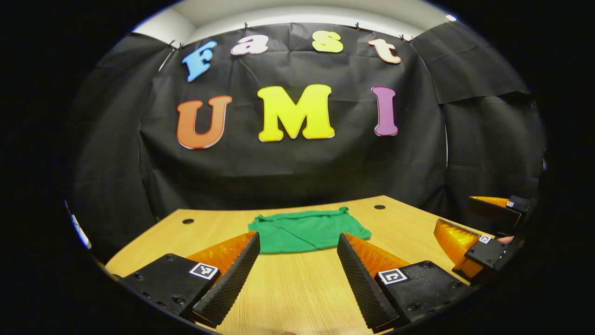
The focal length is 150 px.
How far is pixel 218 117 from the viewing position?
56.3cm

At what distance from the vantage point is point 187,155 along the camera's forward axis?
553mm

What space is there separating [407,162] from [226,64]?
3.722ft

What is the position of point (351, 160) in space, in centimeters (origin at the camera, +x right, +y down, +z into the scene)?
(25.0, -5.1, 64.6)

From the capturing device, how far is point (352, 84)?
0.58 metres

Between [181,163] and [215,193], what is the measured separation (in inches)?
9.60

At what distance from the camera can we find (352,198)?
2.259ft

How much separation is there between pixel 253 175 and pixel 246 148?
0.428 feet

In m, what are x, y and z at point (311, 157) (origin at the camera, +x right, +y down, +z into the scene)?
(0.065, -0.060, 0.625)

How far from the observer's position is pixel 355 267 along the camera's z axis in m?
0.07

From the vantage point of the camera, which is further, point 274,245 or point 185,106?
point 185,106

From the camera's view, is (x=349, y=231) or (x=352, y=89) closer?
(x=349, y=231)

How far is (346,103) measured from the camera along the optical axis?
59.9cm

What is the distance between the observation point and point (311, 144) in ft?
2.02

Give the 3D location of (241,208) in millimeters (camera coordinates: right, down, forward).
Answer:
(-254, 203, 635)

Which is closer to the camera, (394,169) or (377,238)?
(377,238)

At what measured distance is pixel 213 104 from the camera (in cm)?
55.3

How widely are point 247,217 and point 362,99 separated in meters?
0.78

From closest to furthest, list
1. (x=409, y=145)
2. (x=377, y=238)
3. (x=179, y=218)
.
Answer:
(x=377, y=238), (x=179, y=218), (x=409, y=145)

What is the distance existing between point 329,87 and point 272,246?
2.424 feet

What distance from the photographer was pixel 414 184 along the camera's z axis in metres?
0.66

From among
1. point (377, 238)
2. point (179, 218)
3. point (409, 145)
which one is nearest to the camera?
point (377, 238)

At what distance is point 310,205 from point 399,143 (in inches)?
23.73
